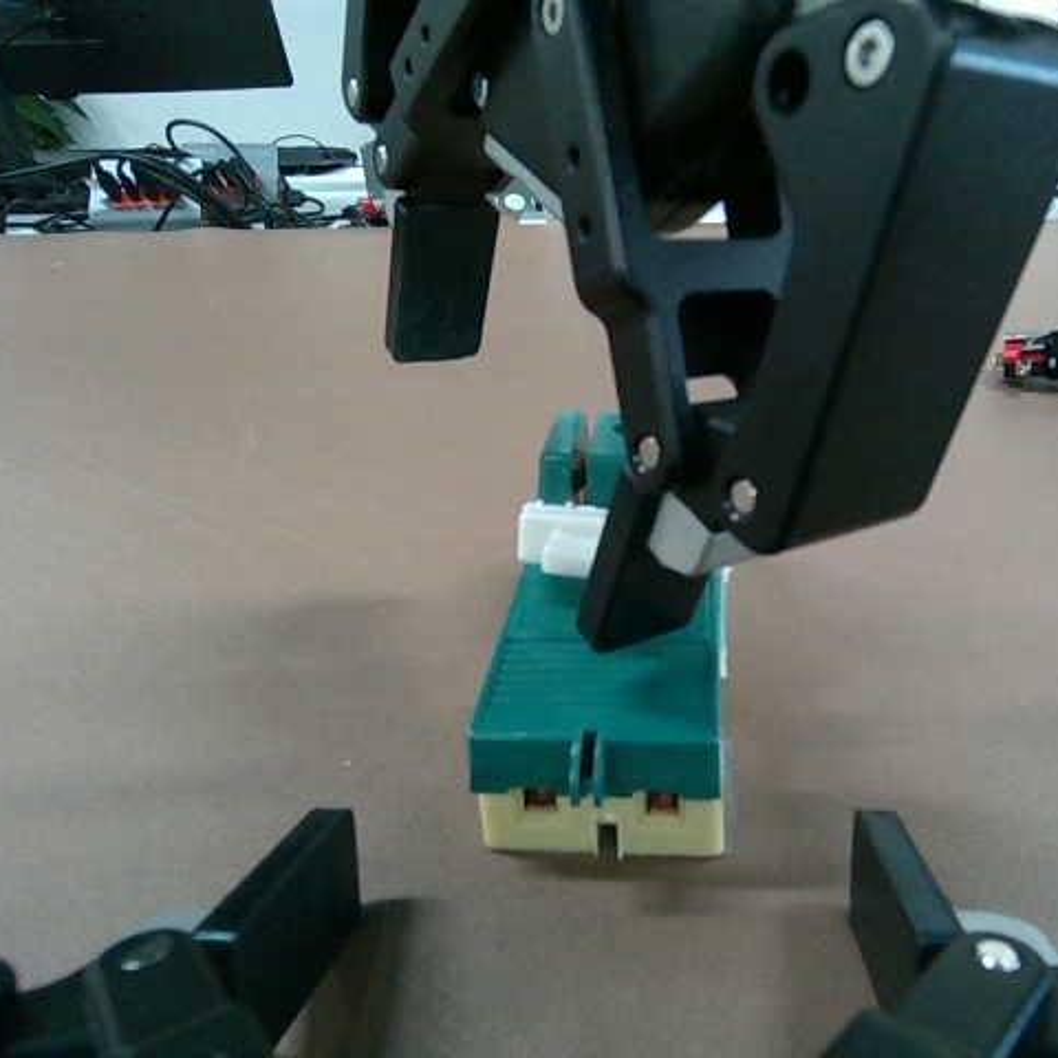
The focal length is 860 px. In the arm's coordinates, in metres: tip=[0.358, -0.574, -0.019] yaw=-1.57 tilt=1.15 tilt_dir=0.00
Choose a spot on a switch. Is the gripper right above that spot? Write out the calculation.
Switch: at (609, 695)
Where the gripper would land: (603, 861)
Offset right in the picture ≈ 0.002 m
Offset up in the picture ≈ 0.006 m
Picture right, in the arm's axes = (cos(yaw), sin(yaw)) = (cos(-1.57), sin(-1.57)) = (0.001, -1.000)
Picture up, in the arm's axes = (-sin(yaw), cos(yaw)) = (1.000, 0.001)
Move = offset right * picture right + offset up * picture up = 0.002 * (0.001, -1.000) + 0.006 * (1.000, 0.001) = (0.006, -0.002) m
Goal = tip + move = (0.358, -0.574) + (0.006, -0.002) = (0.364, -0.576) m
Distance to move = sqrt(0.006^2 + (-0.002)^2) = 0.006 m
Lined up (within 0.02 m)? 0.006 < 0.02, so yes
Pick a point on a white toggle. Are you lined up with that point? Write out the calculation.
White toggle: at (558, 532)
Where the gripper would land: (603, 861)
Offset right in the picture ≈ -0.009 m
Offset up in the picture ≈ 0.039 m
Picture right, in the arm's axes = (cos(yaw), sin(yaw)) = (cos(-1.57), sin(-1.57)) = (0.001, -1.000)
Picture up, in the arm's axes = (-sin(yaw), cos(yaw)) = (1.000, 0.001)
Move = offset right * picture right + offset up * picture up = -0.009 * (0.001, -1.000) + 0.039 * (1.000, 0.001) = (0.039, 0.009) m
Goal = tip + move = (0.358, -0.574) + (0.039, 0.009) = (0.397, -0.565) m
Distance to move = sqrt(0.039^2 + 0.009^2) = 0.040 m
Lined up (within 0.02 m)? 0.040 >= 0.02, so no
